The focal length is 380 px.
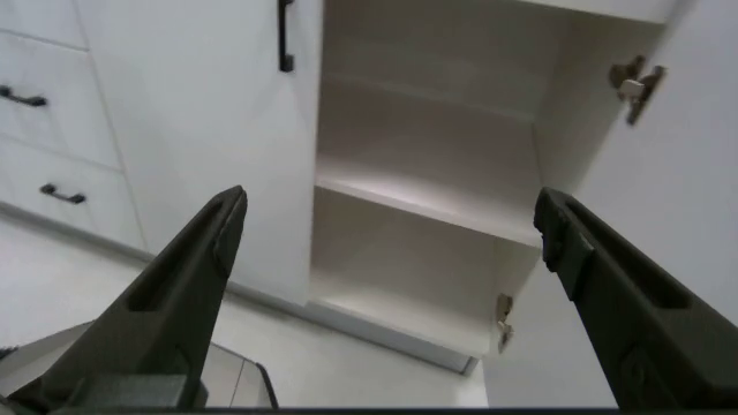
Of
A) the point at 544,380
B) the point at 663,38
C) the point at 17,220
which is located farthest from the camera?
the point at 17,220

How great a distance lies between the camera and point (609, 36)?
0.518 metres

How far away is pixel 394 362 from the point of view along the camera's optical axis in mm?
798

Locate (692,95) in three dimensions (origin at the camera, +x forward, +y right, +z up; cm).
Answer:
(32.9, 28.9, 9.9)

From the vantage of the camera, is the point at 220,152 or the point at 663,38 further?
the point at 220,152

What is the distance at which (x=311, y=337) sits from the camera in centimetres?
83.1

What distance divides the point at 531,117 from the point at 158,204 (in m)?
0.827

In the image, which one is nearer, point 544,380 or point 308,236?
point 544,380

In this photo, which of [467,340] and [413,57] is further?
[413,57]

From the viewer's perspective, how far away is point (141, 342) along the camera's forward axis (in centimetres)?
6.6

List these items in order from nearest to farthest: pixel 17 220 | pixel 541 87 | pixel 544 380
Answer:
pixel 544 380 → pixel 541 87 → pixel 17 220

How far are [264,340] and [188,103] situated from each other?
0.510m

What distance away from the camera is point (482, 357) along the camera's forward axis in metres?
0.687

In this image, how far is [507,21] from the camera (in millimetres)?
781

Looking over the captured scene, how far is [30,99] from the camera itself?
2.255 ft

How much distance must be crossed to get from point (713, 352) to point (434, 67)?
89.3cm

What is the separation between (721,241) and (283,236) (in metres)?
0.577

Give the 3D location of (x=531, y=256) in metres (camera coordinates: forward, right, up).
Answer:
(0.602, 0.265, -0.079)

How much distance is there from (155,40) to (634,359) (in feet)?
2.133

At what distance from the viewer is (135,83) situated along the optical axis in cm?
60.0

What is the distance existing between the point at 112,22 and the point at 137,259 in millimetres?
602

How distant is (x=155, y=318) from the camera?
2.82 inches

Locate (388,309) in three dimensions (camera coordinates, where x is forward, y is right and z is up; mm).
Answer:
(745, 45, -202)
